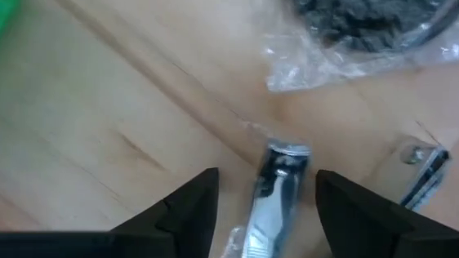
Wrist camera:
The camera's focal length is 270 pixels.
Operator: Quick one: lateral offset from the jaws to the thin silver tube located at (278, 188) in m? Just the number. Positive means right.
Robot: 0.004
